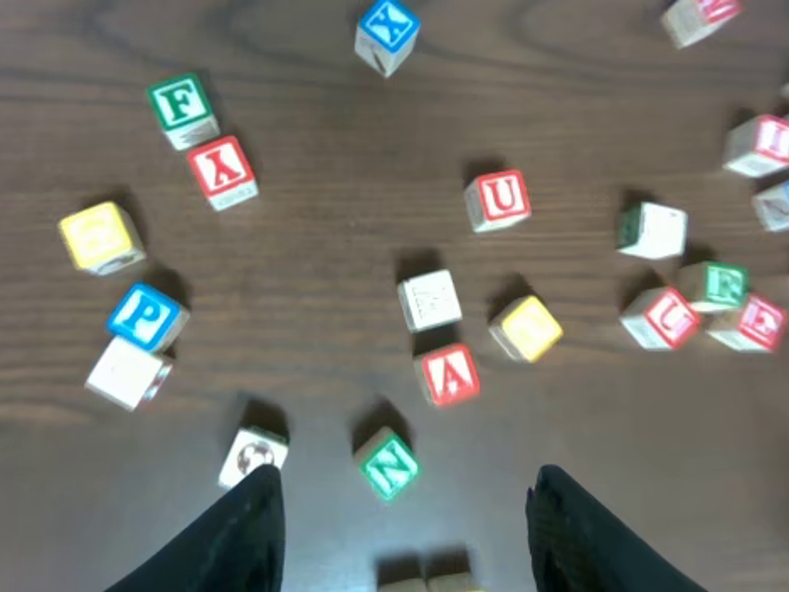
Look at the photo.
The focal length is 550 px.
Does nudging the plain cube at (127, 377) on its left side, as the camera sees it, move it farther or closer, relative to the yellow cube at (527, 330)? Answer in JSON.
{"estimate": "closer"}
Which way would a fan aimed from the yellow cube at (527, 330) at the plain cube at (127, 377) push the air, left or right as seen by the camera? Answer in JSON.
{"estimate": "left"}
